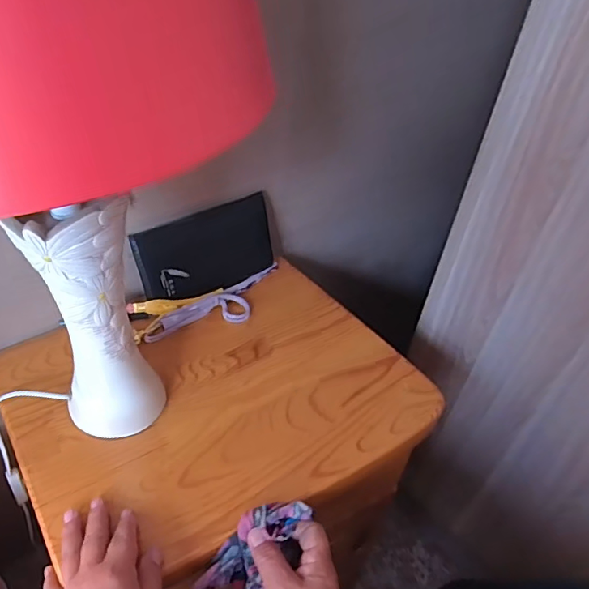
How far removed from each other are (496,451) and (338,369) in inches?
11.94

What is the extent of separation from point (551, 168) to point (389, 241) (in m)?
0.335

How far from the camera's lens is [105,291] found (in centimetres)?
38.6

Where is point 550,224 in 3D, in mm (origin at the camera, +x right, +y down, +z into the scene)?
(236, -57, 574)

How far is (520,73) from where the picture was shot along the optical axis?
54.6cm

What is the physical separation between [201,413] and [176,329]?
130 millimetres

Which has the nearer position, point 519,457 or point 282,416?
point 282,416

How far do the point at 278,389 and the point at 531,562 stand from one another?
0.500 metres

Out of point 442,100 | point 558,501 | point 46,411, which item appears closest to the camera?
point 46,411

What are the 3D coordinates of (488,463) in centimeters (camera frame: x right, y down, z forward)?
(25.9, 24.5, 74.7)

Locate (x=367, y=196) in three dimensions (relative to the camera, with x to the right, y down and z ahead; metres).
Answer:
(0.097, -0.137, 0.853)

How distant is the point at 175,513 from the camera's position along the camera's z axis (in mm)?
413

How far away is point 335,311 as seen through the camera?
2.106 feet

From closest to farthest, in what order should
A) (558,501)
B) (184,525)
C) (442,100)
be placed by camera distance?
(184,525), (558,501), (442,100)

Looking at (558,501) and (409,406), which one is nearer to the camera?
(409,406)

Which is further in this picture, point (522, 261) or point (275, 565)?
point (522, 261)

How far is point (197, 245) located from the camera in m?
0.628

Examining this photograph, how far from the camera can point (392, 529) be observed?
942 mm

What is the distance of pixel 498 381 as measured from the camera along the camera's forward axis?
68.1cm

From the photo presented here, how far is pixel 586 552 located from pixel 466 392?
0.799ft

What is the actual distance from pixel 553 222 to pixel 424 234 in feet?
0.974

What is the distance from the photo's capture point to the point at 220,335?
0.595 m

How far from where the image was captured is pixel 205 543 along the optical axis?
400 millimetres
